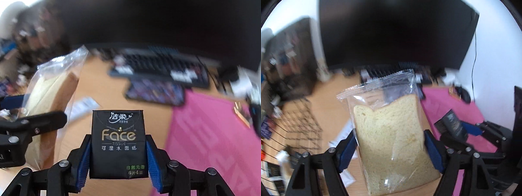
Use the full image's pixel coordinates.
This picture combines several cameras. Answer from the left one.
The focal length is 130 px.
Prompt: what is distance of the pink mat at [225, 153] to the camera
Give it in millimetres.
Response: 186 mm

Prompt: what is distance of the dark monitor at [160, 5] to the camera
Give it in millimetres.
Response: 210 mm

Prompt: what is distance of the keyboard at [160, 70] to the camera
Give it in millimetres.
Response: 365 mm

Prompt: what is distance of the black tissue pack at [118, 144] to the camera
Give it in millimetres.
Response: 106 mm

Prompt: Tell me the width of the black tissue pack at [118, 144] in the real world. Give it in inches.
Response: 1.8 in

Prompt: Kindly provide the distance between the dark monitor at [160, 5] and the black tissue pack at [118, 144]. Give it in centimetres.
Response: 27.3 cm

